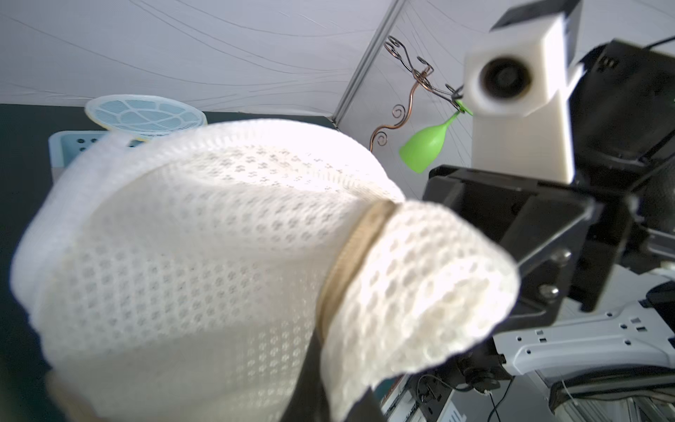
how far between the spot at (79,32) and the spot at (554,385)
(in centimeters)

121.4 centimeters.

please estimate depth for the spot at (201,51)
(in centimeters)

53.1 centimeters.

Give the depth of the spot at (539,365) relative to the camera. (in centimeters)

36.7 centimeters.

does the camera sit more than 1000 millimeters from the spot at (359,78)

No.

